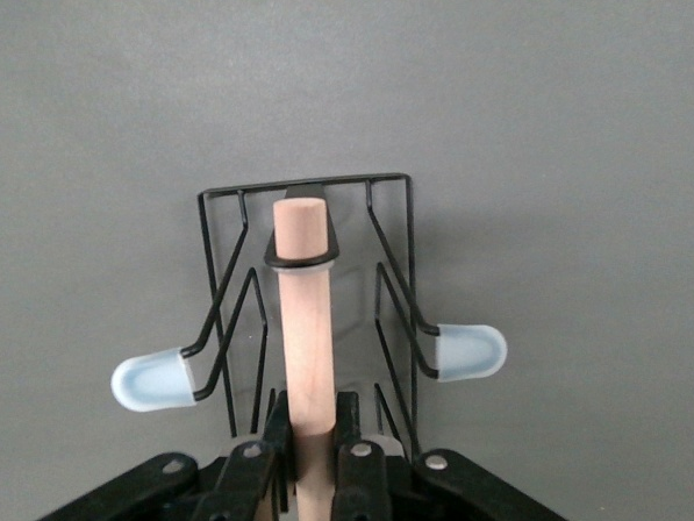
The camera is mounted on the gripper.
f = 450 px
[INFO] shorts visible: No.
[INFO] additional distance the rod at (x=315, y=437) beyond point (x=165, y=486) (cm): 2.6
